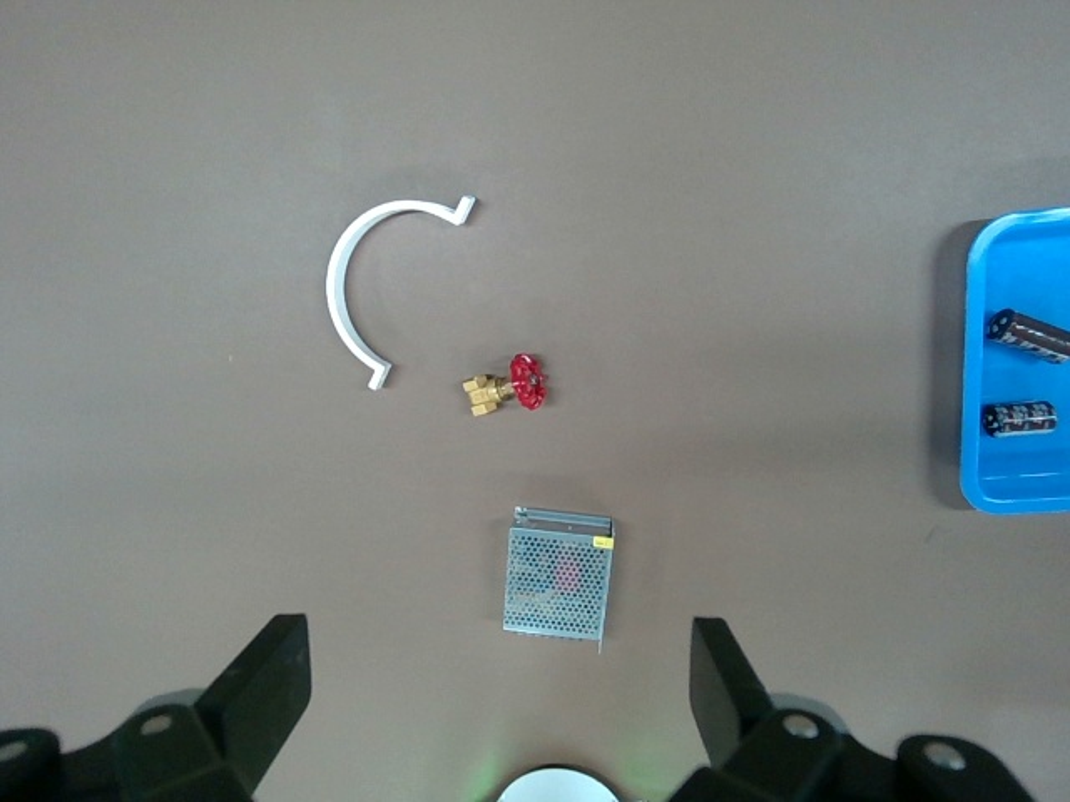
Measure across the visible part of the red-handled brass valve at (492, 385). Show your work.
Physical size ≈ 7.4 cm
Edge pixels: (465, 389), (543, 379)
Apparent size = √((543 − 465)² + (389 − 379)²) = 79 px
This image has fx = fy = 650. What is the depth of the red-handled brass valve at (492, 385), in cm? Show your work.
Distance from the camera = focal length × physical size ÷ apparent size = 650 × 7.4 ÷ 79 = 60.9 cm
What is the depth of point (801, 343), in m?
0.593
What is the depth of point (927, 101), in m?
0.543
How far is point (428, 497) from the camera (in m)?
0.656
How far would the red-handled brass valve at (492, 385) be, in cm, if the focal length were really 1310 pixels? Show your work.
Distance from the camera = focal length × physical size ÷ apparent size = 1310 × 7.4 ÷ 79 = 122.7 cm
